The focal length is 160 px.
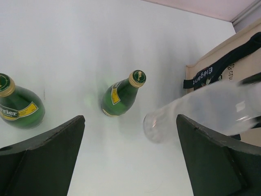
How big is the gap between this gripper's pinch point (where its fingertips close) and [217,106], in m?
0.095

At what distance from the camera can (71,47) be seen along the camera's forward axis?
0.444 m

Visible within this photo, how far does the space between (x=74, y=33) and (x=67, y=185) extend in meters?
0.448

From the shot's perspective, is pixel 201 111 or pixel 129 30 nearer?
pixel 201 111

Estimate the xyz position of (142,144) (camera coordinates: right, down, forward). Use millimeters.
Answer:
(28, 124, 432)

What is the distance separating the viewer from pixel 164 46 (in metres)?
0.581

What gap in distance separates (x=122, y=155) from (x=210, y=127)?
27.9 cm

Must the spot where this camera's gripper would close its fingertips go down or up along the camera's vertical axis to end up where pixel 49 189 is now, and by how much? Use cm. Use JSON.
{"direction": "down", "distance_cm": 3.2}

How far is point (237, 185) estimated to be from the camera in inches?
2.67

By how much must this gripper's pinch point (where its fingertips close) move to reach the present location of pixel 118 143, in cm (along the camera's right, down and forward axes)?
(-3.3, 9.6, 26.0)

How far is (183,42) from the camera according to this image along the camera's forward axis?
628 mm

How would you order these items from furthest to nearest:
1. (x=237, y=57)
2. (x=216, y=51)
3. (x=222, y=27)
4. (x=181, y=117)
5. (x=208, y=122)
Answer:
(x=222, y=27), (x=216, y=51), (x=237, y=57), (x=208, y=122), (x=181, y=117)

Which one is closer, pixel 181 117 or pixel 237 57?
pixel 181 117

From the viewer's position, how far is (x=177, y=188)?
1.419 feet

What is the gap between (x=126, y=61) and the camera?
1.630ft

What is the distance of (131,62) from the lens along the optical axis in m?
0.502

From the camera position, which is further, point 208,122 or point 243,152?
point 208,122

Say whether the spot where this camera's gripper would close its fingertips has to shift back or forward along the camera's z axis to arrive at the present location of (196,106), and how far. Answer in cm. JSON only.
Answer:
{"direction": "forward", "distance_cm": 4.0}

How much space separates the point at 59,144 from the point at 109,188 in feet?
1.066

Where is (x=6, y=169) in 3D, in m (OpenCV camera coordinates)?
(-0.046, 0.026, 0.058)

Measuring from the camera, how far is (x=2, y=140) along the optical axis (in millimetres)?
323

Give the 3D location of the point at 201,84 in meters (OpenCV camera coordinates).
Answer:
(0.213, -0.044, 0.485)

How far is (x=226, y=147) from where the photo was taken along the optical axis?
0.242 ft

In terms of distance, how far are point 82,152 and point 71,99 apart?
132 millimetres

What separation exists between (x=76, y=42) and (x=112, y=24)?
144 mm

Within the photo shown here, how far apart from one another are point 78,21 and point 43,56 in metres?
0.159

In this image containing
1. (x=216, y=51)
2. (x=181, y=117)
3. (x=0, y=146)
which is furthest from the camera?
(x=216, y=51)
